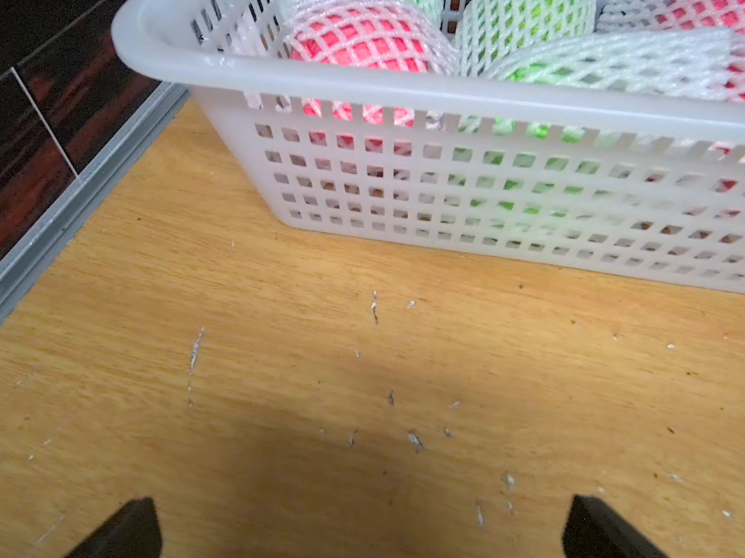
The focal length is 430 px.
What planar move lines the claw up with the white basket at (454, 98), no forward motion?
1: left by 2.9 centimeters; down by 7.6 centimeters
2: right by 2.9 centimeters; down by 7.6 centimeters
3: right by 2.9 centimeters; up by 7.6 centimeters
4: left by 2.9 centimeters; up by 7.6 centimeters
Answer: 3
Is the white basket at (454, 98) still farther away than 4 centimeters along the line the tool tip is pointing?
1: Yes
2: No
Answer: 1
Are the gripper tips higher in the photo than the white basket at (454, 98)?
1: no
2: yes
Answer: 1
